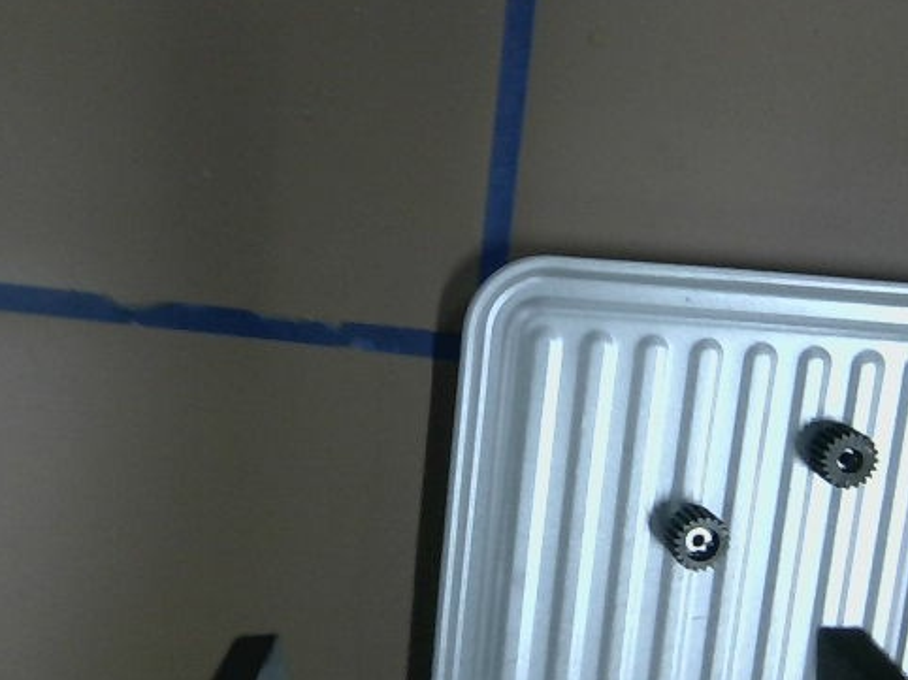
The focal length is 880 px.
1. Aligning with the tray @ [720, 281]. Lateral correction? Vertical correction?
73 mm right; 60 mm up
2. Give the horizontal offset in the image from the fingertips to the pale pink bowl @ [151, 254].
I can't spot any pale pink bowl.
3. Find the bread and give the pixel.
The camera can't see the bread from here.
